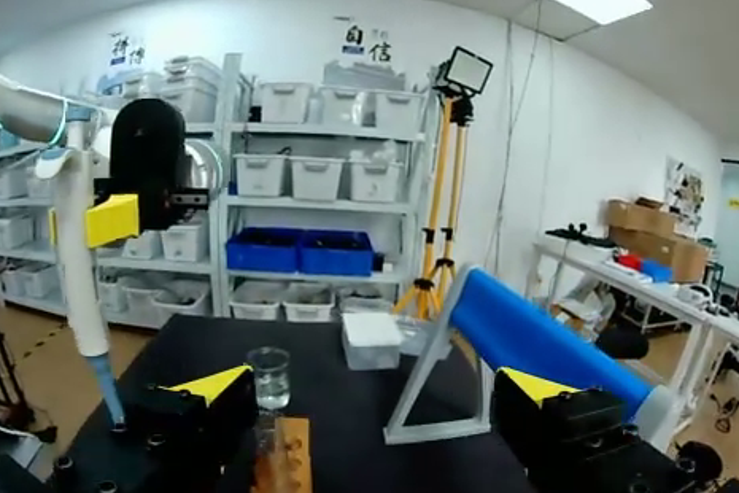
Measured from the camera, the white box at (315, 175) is 1.7 m away.
